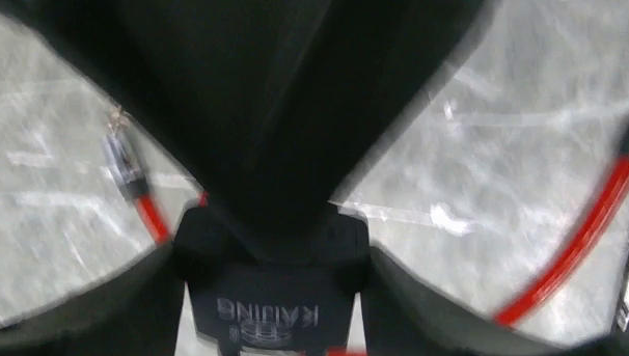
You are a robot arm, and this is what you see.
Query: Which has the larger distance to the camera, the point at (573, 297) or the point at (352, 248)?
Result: point at (573, 297)
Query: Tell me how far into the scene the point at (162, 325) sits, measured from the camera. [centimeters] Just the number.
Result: 10.9
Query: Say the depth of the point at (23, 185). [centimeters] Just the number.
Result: 43.8
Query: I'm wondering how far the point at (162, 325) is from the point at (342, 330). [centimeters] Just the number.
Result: 5.6
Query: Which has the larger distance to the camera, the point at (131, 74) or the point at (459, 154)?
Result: point at (459, 154)
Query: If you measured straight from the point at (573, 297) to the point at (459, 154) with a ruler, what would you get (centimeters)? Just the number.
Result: 13.4
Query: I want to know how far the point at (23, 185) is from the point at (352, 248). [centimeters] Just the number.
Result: 43.7
